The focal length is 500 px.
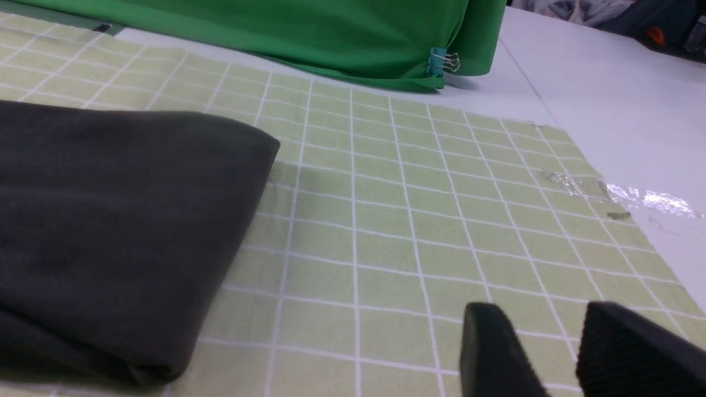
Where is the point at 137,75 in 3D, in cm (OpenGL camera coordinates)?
(-23.0, 13.5, -51.3)

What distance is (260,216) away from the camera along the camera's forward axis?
0.376 m

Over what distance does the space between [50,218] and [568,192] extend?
18.05 inches

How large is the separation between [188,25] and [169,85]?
15.0 centimetres

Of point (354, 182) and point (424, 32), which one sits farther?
point (424, 32)

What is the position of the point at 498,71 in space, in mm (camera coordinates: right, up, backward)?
(222, 222, -819)

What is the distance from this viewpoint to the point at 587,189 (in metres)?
0.539

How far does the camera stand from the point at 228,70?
57.6 cm

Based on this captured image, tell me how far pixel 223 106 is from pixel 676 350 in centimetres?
47.8

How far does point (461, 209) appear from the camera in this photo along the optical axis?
450mm

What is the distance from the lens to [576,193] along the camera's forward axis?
528 millimetres

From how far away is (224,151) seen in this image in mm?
367

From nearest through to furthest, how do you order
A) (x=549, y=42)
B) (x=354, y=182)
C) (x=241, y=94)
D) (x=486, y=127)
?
(x=354, y=182) → (x=241, y=94) → (x=486, y=127) → (x=549, y=42)

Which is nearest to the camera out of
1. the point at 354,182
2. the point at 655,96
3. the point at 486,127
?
the point at 354,182

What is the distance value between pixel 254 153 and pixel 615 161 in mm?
462

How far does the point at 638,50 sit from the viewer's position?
1.235 m

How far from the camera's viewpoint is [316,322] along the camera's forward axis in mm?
306

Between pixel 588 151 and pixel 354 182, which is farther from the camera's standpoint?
pixel 588 151

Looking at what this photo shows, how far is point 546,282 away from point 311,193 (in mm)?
199

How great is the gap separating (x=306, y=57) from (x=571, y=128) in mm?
368

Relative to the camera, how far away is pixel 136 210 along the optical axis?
29.6cm

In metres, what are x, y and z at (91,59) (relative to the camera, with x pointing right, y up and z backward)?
(-0.281, 0.154, -0.521)

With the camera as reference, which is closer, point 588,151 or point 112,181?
point 112,181
